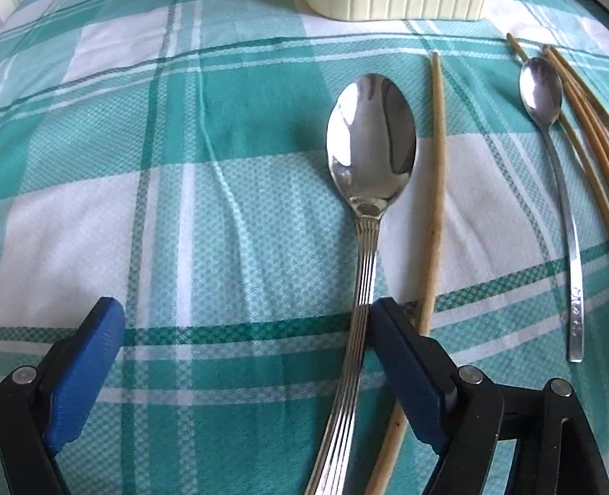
(1) Tell me the distance from the viewpoint to the spot at pixel (83, 462).
a: 9.3 cm
b: 17.3 cm
Solution: a
(2) Which is further off, the spot at pixel (256, 24) or the spot at pixel (240, 424)?
a: the spot at pixel (240, 424)
b: the spot at pixel (256, 24)
Solution: b
(3) Guess how far the spot at pixel (24, 107) is from the lens.
a: 10.2 cm
b: 3.5 cm
c: 5.9 cm
d: 17.4 cm
Solution: d
(4) Please verify whether the lens is less than 3.1 cm from the spot at pixel (11, 408).
a: Yes
b: No
Solution: b
(5) How far off is the spot at pixel (300, 385) from whoever took this picture?
a: 11.3 cm
b: 24.1 cm
c: 51.3 cm
Solution: a
(6) Depth estimate for the spot at pixel (31, 319), please.
a: 11.5 cm
b: 21.6 cm
c: 6.2 cm
Solution: a
